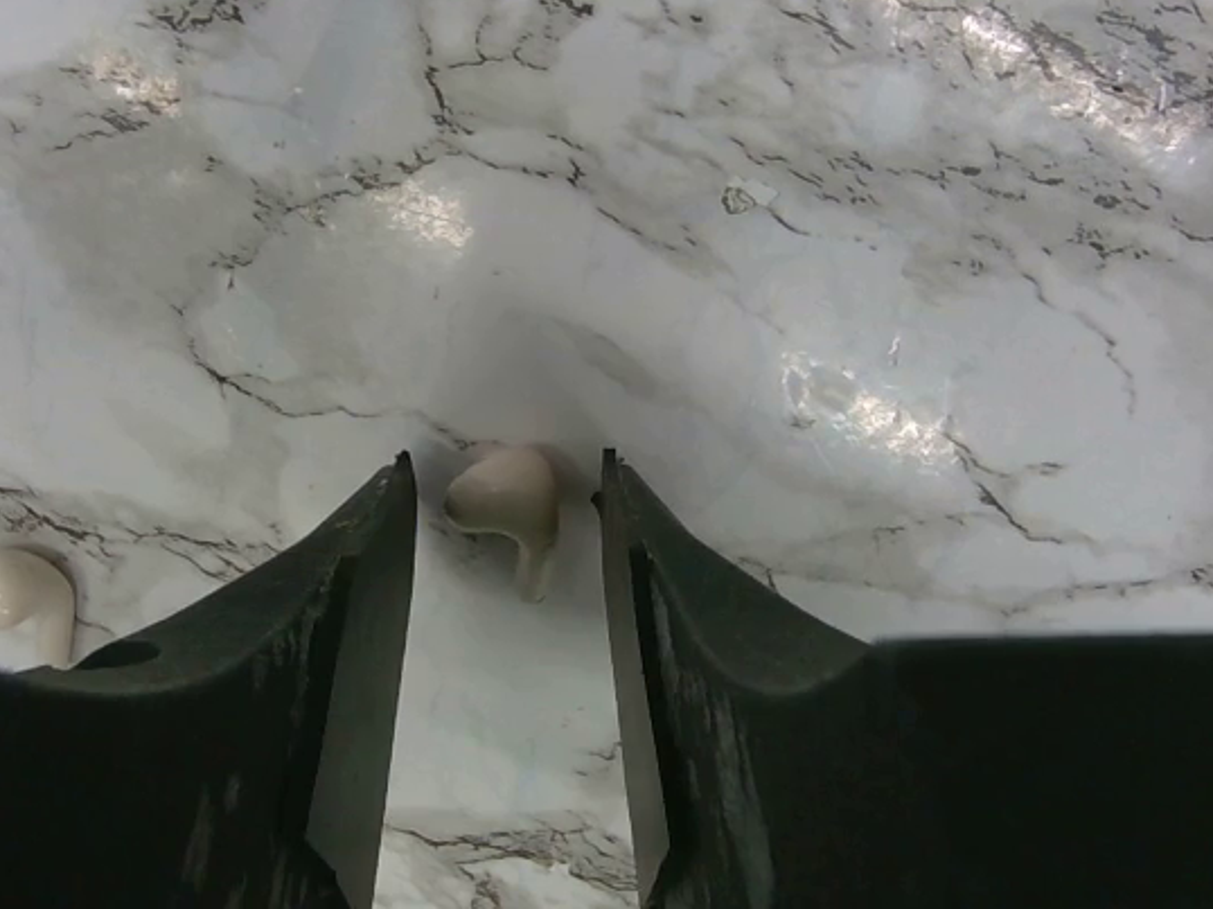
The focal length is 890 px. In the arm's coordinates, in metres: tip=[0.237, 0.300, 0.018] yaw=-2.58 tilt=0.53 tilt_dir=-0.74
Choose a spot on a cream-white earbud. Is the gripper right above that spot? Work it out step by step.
Cream-white earbud: pixel (508, 492)
Spot straight below the gripper: (506, 489)
Offset right in the image ≈ 0.001 m
Offset up in the image ≈ 0.000 m
Image right, in the arm's axes = (cos(yaw), sin(yaw)) = (cos(-2.58), sin(-2.58)) = (-0.846, -0.533)
Image up, in the arm's axes = (-sin(yaw), cos(yaw)) = (0.533, -0.846)
Move = offset right × image right + offset up × image up = 0.001 × (-0.846, -0.533) + 0.000 × (0.533, -0.846) = (-0.001, -0.001) m
Goal = tip + move = (0.237, 0.300) + (-0.001, -0.001) = (0.236, 0.299) m
Distance to move = √((-0.001)² + (-0.001)²) = 0.001 m
Lined up (within 0.02 m)? 0.001 < 0.02, so yes
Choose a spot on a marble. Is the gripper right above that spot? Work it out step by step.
Marble: pixel (803, 165)
Spot straight below the gripper: (506, 489)
Offset right in the image ≈ 0.044 m
Offset up in the image ≈ 0.054 m
Image right, in the arm's axes = (cos(yaw), sin(yaw)) = (cos(-2.58), sin(-2.58)) = (-0.846, -0.533)
Image up, in the arm's axes = (-sin(yaw), cos(yaw)) = (0.533, -0.846)
Move = offset right × image right + offset up × image up = 0.044 × (-0.846, -0.533) + 0.054 × (0.533, -0.846) = (-0.008, -0.069) m
Goal = tip + move = (0.237, 0.300) + (-0.008, -0.069) = (0.229, 0.231) m
Distance to move = √((-0.008)² + (-0.069)²) = 0.069 m
Lined up (within 0.02 m)? 0.069 ≥ 0.02, so no
